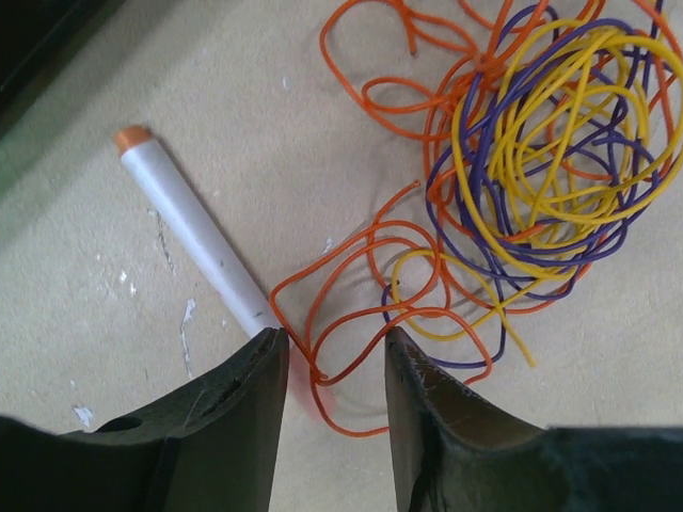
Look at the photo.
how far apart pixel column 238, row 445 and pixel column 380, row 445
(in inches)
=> 4.7 inches
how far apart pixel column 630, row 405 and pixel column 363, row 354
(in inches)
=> 5.3 inches
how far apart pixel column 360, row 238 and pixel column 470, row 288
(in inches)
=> 2.0 inches
